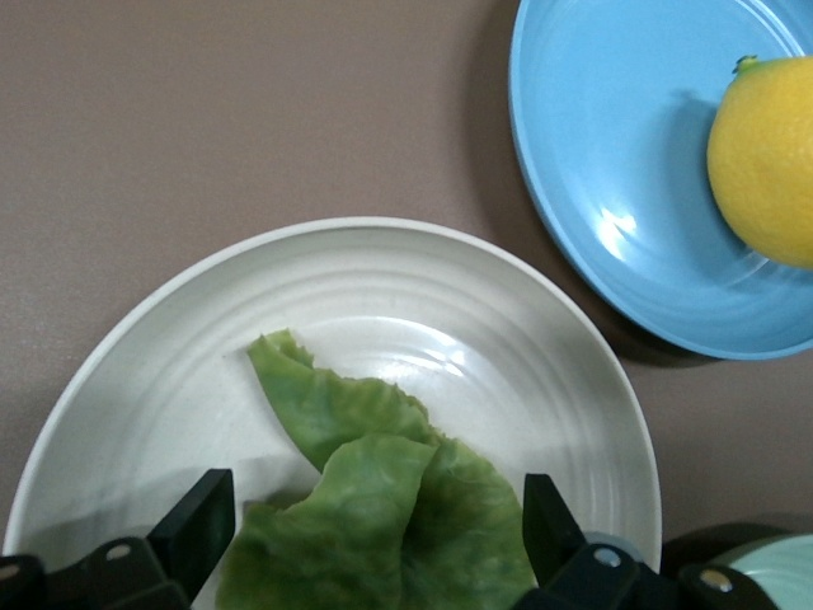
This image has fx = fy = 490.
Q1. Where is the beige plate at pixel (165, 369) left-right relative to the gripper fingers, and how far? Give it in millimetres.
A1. 60 millimetres left, more or less.

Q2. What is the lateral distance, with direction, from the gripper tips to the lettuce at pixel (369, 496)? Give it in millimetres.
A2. Maybe 2 millimetres left.

